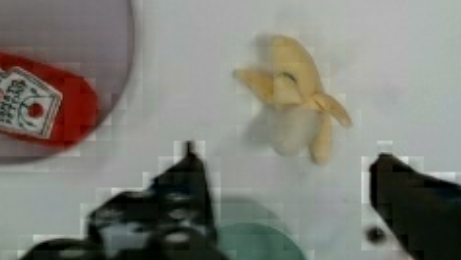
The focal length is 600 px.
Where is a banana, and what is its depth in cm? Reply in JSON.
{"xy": [292, 96], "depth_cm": 56.5}
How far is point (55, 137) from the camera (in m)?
0.514
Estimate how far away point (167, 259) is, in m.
0.102
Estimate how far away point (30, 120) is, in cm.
50.6
